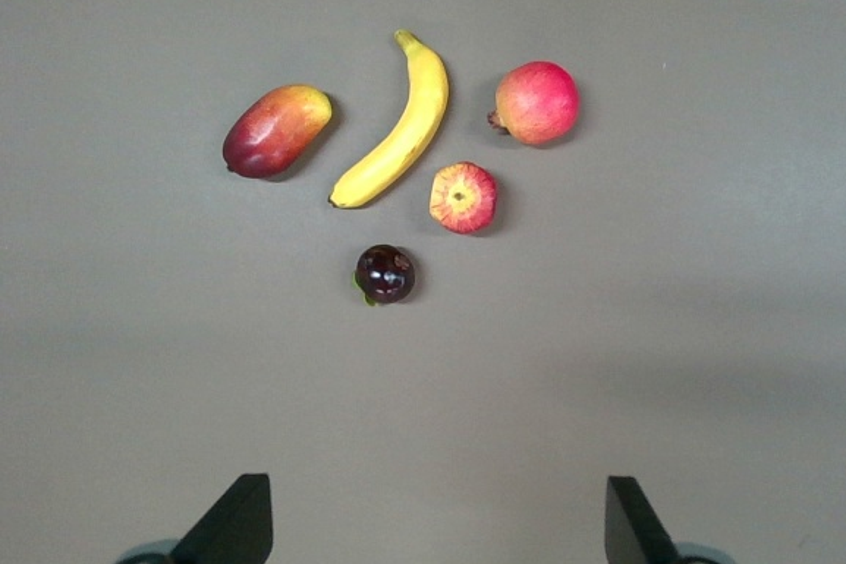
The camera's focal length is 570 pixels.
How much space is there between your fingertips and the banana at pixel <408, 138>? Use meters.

0.450m

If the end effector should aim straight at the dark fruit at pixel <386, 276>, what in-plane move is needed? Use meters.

left: 0.077m, then up: 0.041m

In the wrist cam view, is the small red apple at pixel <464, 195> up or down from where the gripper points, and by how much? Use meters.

up: 0.119m

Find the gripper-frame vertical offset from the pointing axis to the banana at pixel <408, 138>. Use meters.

up: 0.176m

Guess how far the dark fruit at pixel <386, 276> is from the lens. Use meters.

0.563m

